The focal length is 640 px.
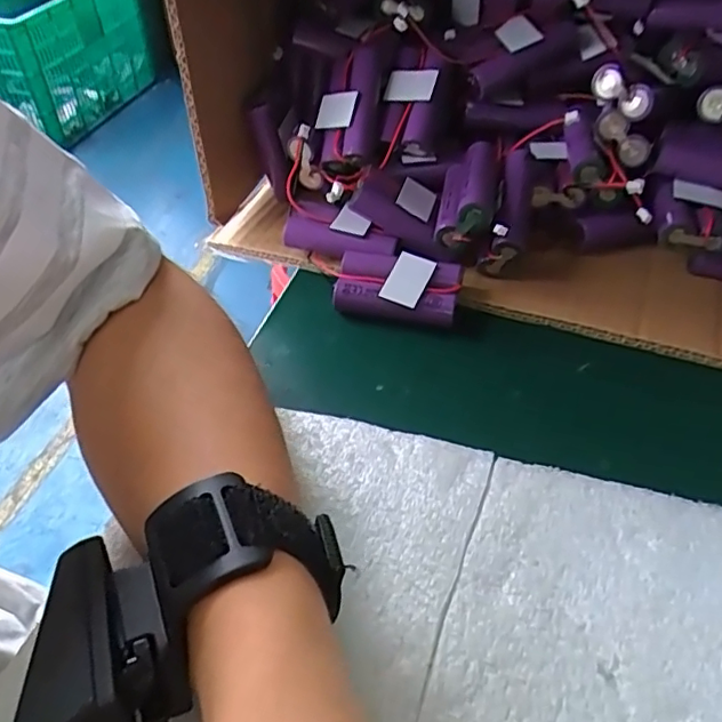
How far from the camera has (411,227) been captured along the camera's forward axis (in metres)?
0.357

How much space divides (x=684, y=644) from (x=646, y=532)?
0.138 ft

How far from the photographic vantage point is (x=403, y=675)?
0.207m

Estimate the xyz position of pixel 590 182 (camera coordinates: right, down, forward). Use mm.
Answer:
(126, -98, 353)

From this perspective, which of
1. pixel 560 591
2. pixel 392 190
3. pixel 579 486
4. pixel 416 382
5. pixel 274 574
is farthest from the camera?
pixel 392 190

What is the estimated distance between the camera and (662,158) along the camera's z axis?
352 millimetres

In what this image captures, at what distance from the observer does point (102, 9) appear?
2210 mm

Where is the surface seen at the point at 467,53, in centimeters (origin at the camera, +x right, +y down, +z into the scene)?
(6.6, -19.0, 39.7)

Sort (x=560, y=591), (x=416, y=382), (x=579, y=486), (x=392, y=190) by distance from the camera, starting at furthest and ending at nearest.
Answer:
(x=392, y=190)
(x=416, y=382)
(x=579, y=486)
(x=560, y=591)

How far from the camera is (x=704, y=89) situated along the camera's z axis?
333 millimetres

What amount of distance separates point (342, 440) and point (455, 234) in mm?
132

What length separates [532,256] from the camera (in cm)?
37.3

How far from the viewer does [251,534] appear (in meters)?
0.173

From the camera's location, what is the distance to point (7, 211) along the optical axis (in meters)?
0.211

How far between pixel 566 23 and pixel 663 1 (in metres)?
0.070

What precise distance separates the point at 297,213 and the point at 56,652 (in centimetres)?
26.3

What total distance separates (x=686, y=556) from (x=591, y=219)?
7.87 inches

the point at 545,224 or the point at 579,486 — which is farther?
the point at 545,224

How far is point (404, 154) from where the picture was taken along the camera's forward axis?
38.0 cm

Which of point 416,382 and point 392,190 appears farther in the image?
point 392,190

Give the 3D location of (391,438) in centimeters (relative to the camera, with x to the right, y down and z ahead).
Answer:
(1.3, 3.4, 27.9)

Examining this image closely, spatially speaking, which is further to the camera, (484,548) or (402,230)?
(402,230)

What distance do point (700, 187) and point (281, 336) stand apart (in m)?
0.241
